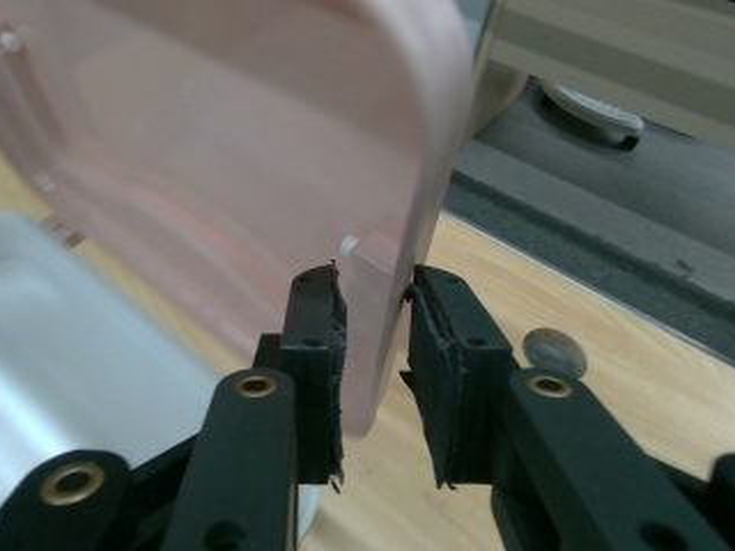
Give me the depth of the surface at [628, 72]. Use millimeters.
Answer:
1243mm, roughly.
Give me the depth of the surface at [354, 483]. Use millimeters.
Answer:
303mm, roughly.
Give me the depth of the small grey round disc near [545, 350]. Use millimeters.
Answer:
398mm, roughly.
